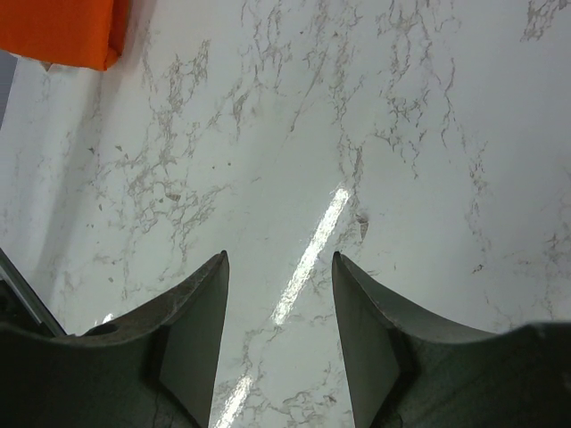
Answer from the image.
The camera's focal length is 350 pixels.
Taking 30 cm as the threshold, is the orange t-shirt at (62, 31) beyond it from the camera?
yep
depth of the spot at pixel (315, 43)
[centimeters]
33.3 cm
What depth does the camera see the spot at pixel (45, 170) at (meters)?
0.577 m
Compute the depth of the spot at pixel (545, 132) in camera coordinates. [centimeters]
24.5 cm
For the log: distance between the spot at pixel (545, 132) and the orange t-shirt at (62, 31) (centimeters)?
53.4 cm
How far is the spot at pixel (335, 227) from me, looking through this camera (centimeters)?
32.2 cm
